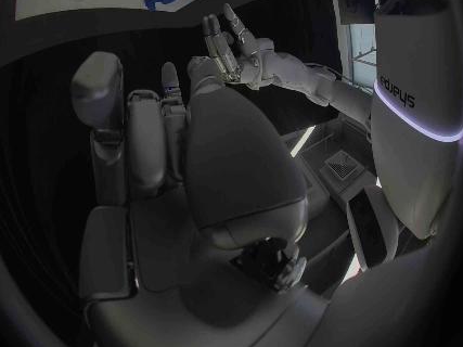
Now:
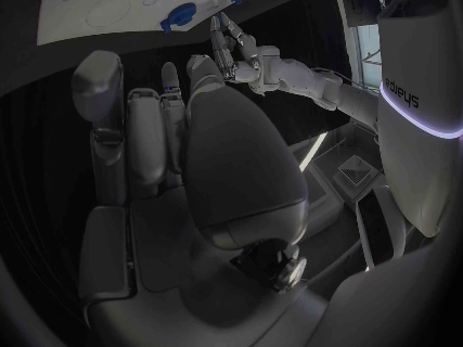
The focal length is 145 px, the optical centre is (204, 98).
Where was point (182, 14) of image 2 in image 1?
out of view
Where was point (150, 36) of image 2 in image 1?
[133, 14]
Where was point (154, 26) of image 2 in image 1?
[137, 3]
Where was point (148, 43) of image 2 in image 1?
[132, 23]
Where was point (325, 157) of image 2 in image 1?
[313, 151]
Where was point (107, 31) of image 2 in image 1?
[87, 7]
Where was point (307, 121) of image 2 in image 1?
[295, 114]
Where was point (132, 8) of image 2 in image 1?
out of view
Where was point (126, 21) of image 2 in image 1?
out of view
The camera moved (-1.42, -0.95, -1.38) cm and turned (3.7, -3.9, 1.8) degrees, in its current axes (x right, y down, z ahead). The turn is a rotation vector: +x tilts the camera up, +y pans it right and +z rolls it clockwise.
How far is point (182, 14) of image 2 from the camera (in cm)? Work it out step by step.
Same point in image 1: out of view, so can't triangulate
Estimated depth ≈ 25.8 cm
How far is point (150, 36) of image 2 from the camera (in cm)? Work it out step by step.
Same point in image 1: (133, 14)
Lens distortion: too large to triangulate
Estimated depth ≈ 33.0 cm
